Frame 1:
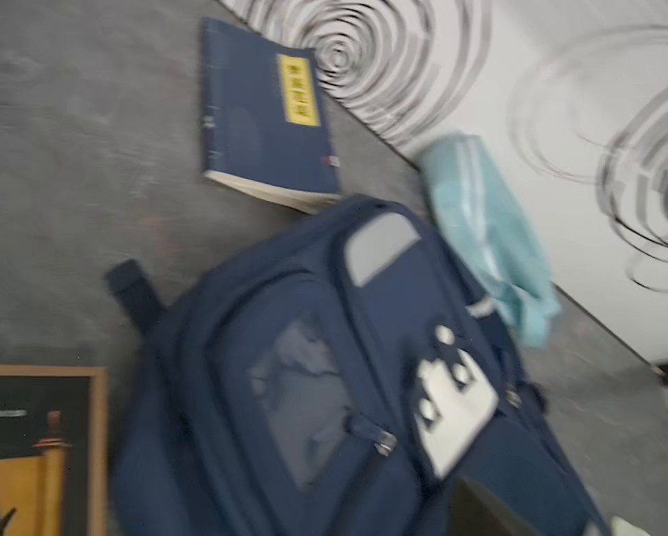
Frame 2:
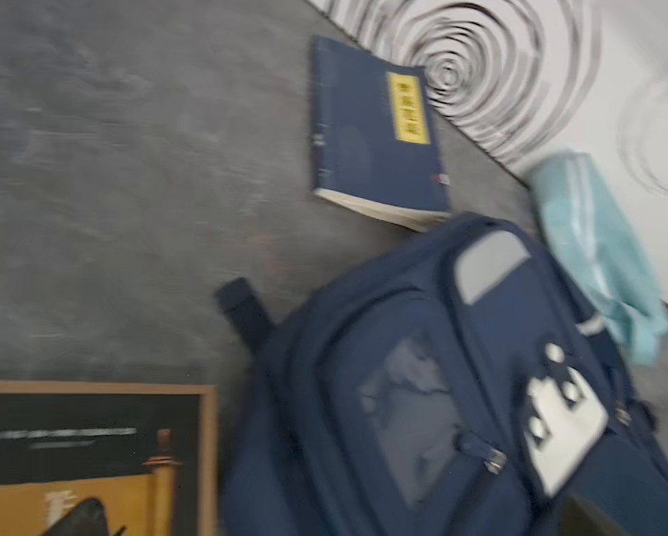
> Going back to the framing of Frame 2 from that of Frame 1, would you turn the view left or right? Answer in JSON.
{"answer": "left"}
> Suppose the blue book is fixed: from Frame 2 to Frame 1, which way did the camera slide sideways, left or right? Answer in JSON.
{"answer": "right"}
